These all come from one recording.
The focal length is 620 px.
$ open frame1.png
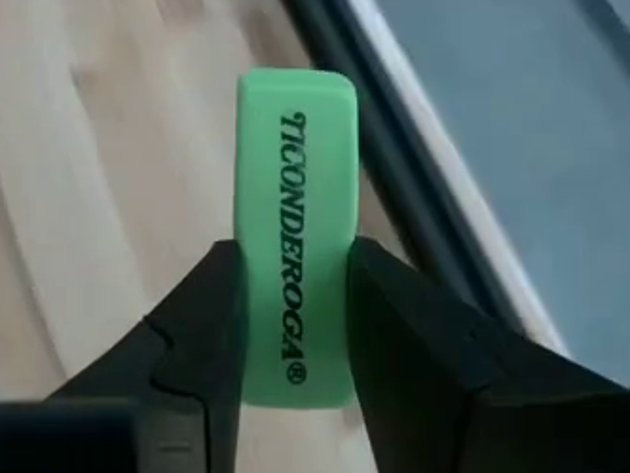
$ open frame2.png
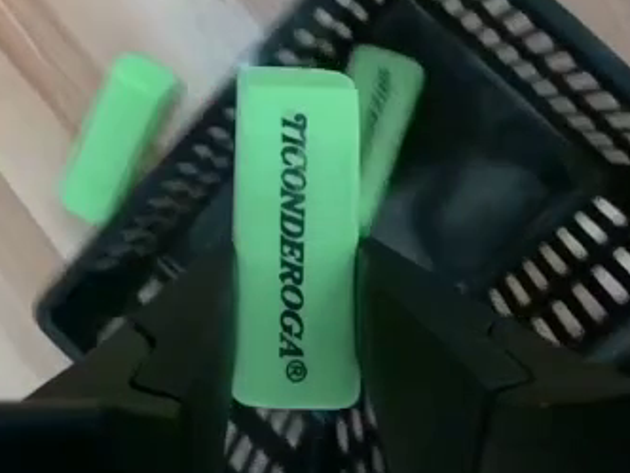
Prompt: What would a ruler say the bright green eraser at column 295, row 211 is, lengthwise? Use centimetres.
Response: 5.6 centimetres

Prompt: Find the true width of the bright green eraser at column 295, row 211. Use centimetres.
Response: 2.0 centimetres

